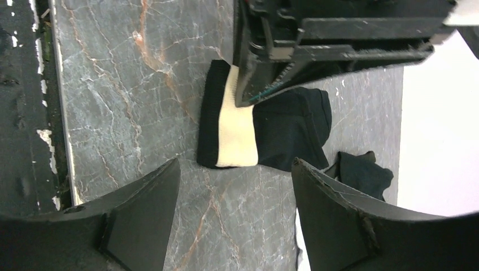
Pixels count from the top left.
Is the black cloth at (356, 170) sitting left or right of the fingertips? right
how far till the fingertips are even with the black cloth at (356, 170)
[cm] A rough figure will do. 11 centimeters
